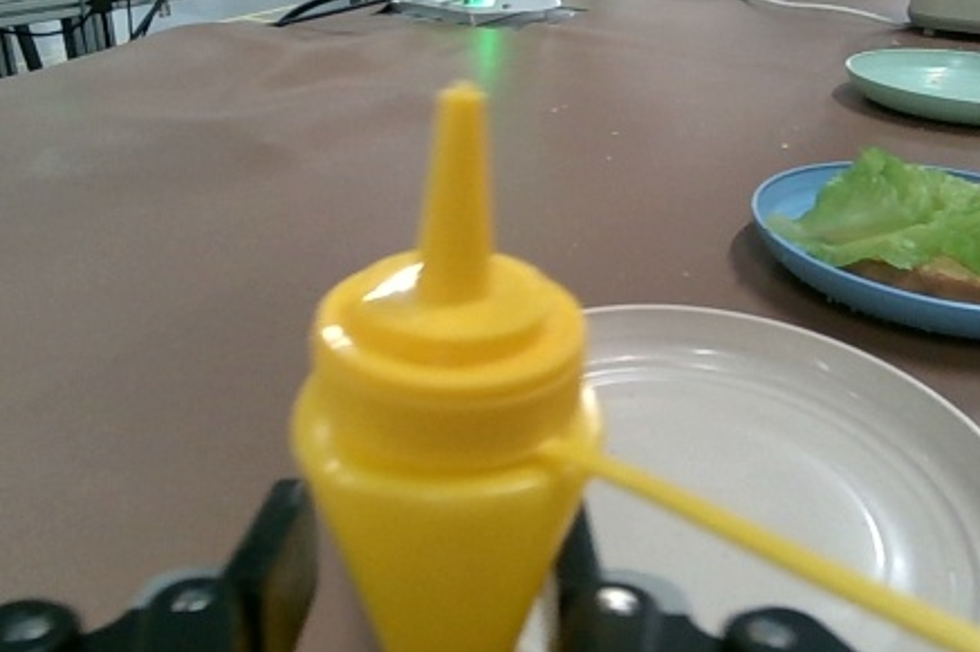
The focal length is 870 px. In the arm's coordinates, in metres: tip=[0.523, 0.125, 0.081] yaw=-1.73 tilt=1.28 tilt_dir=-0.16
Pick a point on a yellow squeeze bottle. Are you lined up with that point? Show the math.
Yellow squeeze bottle: at (440, 438)
Spot straight below the gripper: below the image
Error right in the image ≈ 0.005 m
Error up in the image ≈ -0.046 m (measured in the arm's xy plane; from this camera angle, the point appears above the landing spot)
Image right, in the arm's axes = (cos(yaw), sin(yaw)) = (cos(-1.73), sin(-1.73)) = (-0.159, -0.987)
Image up, in the arm's axes = (-sin(yaw), cos(yaw)) = (0.987, -0.159)
Move = error right × image right + error up × image up = 0.005 × (-0.159, -0.987) + (-0.046) × (0.987, -0.159) = (-0.046, 0.002) m
New position = tip + move = (0.523, 0.125) + (-0.046, 0.002) = (0.477, 0.127) m
Length of the move = √((-0.046)² + 0.002²) = 0.046 m
Lined up (within 0.02 m)? 0.046 ≥ 0.02, so no
